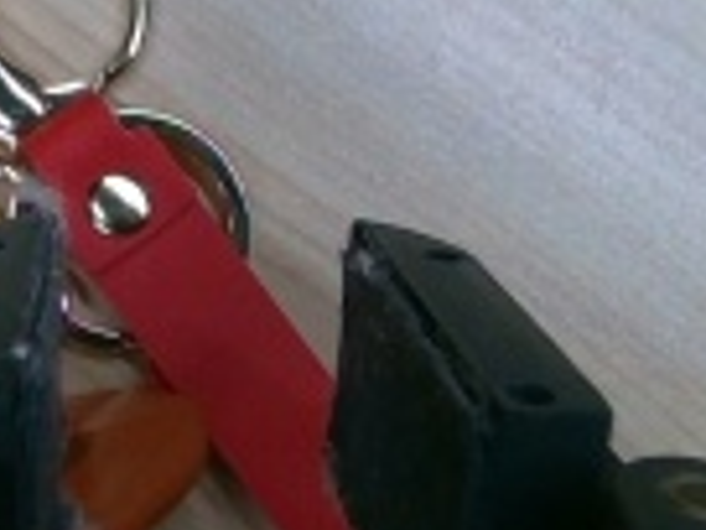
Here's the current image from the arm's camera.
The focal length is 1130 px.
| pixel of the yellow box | can't see any yellow box |
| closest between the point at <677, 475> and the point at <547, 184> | the point at <677, 475> |
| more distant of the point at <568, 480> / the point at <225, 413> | the point at <225, 413> |
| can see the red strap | true |
